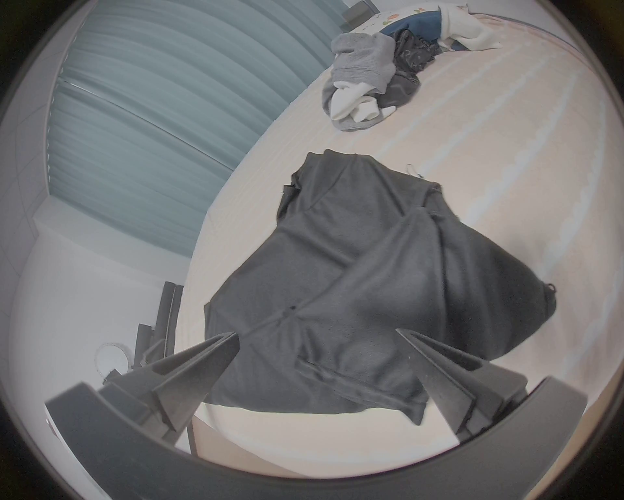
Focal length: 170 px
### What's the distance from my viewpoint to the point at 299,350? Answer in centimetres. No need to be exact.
approx. 18 cm

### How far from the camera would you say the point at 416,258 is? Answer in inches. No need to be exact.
approx. 5 in

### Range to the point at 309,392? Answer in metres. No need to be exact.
approx. 0.15 m

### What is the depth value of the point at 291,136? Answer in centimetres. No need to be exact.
approx. 52 cm

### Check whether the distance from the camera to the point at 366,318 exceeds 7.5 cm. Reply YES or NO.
YES

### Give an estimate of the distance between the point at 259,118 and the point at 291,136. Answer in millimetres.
approx. 994 mm

